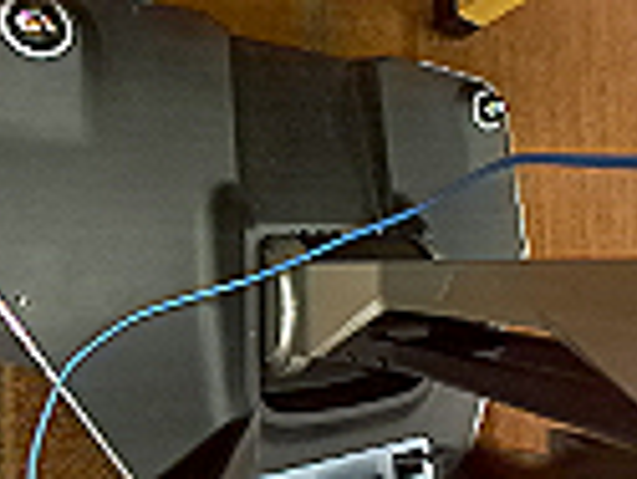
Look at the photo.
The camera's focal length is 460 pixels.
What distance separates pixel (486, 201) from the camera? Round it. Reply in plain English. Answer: 62 cm from the camera.
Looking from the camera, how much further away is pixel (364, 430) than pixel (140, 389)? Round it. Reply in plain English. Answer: My estimate is 10 cm.
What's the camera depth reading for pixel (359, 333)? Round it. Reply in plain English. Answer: Pixel (359, 333) sits about 33 cm away.
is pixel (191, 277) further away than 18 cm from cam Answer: yes
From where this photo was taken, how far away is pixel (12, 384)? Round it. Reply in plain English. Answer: About 61 cm.
